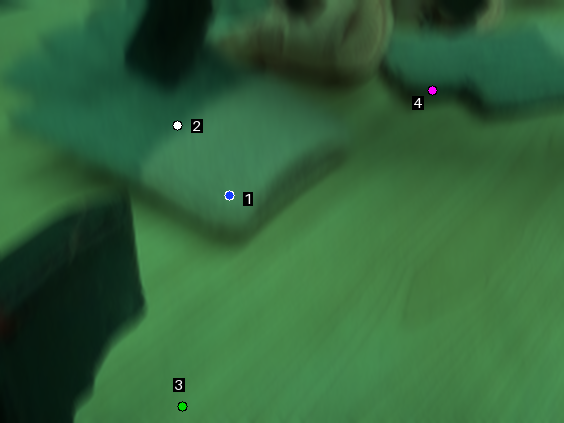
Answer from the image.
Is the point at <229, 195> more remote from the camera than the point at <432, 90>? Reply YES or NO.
NO

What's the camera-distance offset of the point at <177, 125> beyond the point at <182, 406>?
About 6.9 centimetres

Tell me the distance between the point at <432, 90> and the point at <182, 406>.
About 20.7 centimetres

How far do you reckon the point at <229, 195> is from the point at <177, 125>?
About 4.6 centimetres

